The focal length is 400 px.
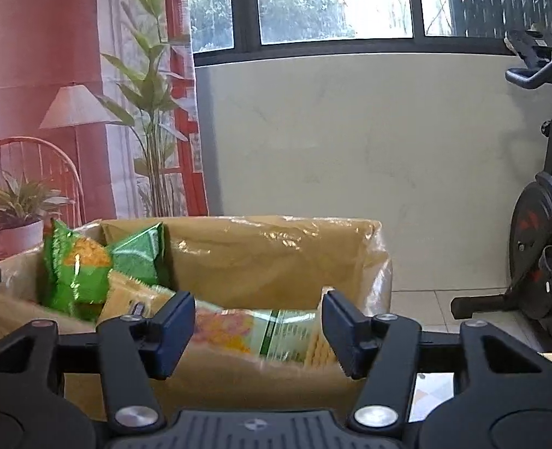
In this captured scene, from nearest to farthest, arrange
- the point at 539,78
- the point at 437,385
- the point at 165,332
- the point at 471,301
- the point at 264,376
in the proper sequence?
the point at 165,332, the point at 264,376, the point at 437,385, the point at 539,78, the point at 471,301

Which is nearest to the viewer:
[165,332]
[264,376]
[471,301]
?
[165,332]

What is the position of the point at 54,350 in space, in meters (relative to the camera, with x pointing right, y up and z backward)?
(-0.047, -0.028, -0.076)

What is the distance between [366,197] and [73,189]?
3.607 feet

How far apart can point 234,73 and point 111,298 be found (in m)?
1.48

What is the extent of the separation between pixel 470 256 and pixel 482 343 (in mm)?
1706

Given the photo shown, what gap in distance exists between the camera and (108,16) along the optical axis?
3.634ft

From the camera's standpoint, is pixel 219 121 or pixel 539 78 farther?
pixel 219 121

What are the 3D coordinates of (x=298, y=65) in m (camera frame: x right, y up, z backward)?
(0.095, 0.634, -1.552)

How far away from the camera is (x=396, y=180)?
158.4 centimetres

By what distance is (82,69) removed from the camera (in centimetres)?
107.7

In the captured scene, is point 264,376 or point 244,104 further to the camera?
point 244,104

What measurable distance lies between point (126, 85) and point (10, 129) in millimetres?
427

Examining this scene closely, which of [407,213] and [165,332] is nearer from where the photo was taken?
[165,332]

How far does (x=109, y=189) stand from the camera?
4.006ft

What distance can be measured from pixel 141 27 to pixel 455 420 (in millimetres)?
1433

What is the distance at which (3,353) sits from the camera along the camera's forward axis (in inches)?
2.77

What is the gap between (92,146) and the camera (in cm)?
115.3

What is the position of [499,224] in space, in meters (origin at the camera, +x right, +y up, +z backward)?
(0.937, -0.013, -1.524)

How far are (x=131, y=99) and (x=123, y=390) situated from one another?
4.361ft

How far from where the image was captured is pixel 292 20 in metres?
1.60

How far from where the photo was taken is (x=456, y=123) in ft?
4.81

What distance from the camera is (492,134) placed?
1.44 meters
